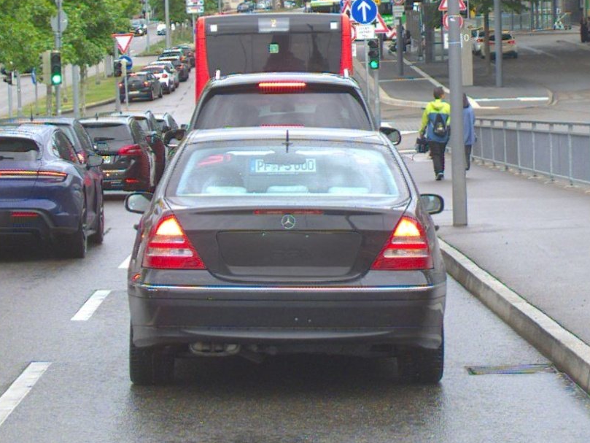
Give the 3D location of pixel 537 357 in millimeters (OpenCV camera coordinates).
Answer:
(1457, 810, 15041)

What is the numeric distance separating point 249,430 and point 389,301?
1.18 m

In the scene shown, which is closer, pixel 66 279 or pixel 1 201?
pixel 66 279

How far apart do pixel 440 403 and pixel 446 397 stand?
221 millimetres

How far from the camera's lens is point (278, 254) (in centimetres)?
1264

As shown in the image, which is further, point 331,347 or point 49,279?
point 49,279

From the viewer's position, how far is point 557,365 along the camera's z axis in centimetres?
1448

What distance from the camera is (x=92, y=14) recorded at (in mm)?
71566

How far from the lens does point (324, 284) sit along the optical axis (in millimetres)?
12646

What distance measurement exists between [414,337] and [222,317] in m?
0.99

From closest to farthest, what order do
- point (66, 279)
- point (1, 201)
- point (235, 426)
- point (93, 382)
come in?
point (235, 426) < point (93, 382) < point (66, 279) < point (1, 201)

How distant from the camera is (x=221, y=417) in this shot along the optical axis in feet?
40.9

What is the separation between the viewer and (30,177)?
24970 mm

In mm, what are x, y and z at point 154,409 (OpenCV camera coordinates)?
(-710, 938, 12649)

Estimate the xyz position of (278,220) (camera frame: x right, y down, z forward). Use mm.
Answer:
(-82, -9, 12630)

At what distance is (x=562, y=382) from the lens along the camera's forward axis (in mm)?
13544

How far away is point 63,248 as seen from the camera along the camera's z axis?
2696 centimetres

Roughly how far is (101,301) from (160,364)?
6214 millimetres

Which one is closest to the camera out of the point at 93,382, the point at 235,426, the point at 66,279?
the point at 235,426

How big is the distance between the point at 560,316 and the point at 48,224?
956cm

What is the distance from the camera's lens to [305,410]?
41.2 feet

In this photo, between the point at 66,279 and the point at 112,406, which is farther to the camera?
the point at 66,279

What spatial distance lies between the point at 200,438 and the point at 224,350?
133 cm
